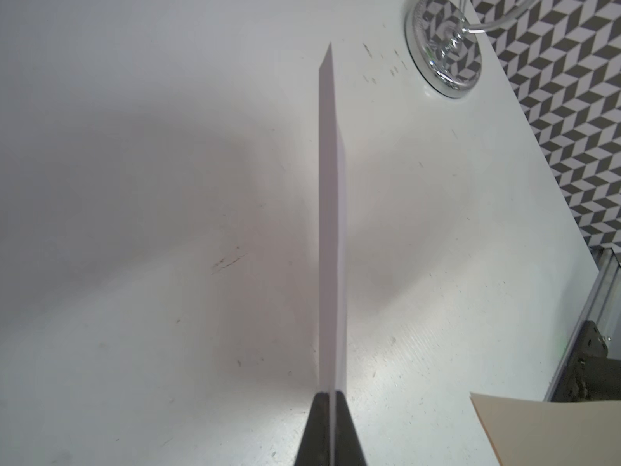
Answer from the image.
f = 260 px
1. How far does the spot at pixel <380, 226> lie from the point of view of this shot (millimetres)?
Approximately 300 millimetres.
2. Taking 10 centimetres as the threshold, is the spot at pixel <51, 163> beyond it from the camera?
yes
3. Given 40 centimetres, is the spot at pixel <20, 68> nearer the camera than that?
yes
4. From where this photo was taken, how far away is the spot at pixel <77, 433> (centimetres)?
16.2 centimetres or so.
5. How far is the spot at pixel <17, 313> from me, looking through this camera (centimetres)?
It's about 15.9 centimetres away.
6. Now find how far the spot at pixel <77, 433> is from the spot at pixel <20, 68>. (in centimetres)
That's roughly 23.7 centimetres.
